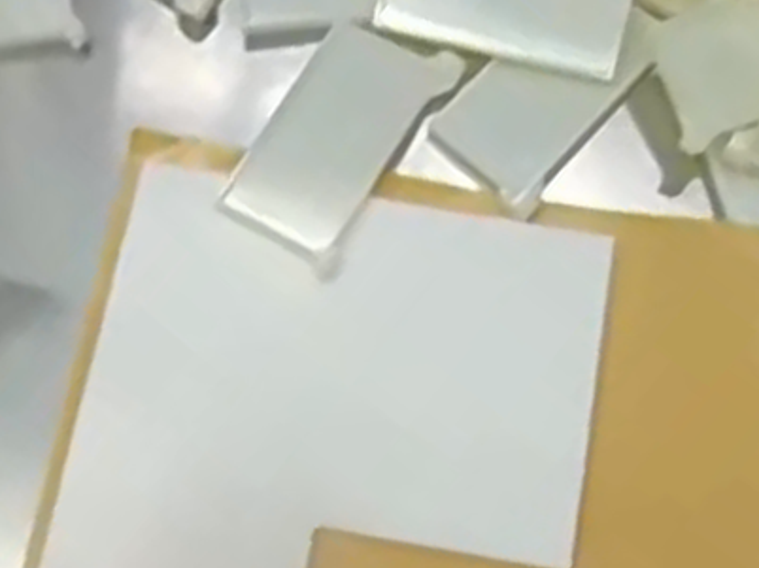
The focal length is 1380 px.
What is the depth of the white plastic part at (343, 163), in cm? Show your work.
Edges: (450, 51), (307, 259)
True size ≈ 7.1 cm
Size in the image = √((450 - 307)² + (259 - 51)²) = 252 px
Depth = focal length · true size / size in the image = 1380 · 7.1 / 252 = 38.9 cm
